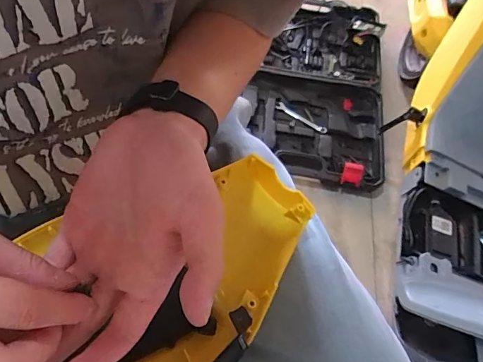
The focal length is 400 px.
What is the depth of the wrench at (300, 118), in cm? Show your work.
Edges: (275, 103), (326, 133)
Actual size across the view ≈ 15.6 cm
Size in pixels = √((326 − 275)² + (133 − 103)²) = 59 px
Distance = focal length × actual size ÷ size in pixels = 400 × 15.6 ÷ 59 = 105.8 cm
